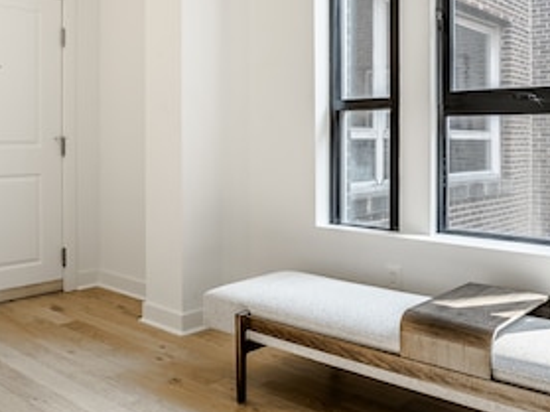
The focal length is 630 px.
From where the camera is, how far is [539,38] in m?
2.58

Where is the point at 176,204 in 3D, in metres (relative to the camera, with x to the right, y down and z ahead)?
(-0.54, -0.02, 3.44)

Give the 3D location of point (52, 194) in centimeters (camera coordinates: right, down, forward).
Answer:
(-149, -8, 413)

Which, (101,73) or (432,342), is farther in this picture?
(101,73)

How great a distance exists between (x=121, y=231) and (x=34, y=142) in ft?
2.68

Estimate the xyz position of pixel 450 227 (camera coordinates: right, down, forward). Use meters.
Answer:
(0.78, 0.09, 2.92)

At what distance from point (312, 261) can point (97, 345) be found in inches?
45.7

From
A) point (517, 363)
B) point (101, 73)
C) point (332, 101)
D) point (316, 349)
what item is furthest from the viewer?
point (101, 73)

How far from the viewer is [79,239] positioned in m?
4.31

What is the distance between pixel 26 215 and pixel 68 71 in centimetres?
99

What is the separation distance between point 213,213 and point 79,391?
1252mm

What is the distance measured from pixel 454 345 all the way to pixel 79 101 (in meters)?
3.05

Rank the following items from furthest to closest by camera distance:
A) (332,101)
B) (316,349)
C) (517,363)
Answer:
(332,101)
(316,349)
(517,363)

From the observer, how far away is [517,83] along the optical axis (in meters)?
2.65

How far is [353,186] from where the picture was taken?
128 inches

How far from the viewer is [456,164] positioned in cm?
287

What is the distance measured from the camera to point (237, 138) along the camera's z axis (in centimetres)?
354

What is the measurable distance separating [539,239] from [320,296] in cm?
91

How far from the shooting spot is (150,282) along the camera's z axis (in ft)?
11.9

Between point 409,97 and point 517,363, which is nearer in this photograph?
point 517,363

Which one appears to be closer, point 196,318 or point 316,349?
point 316,349

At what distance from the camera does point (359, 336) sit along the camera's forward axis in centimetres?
233

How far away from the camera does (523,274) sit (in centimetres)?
255
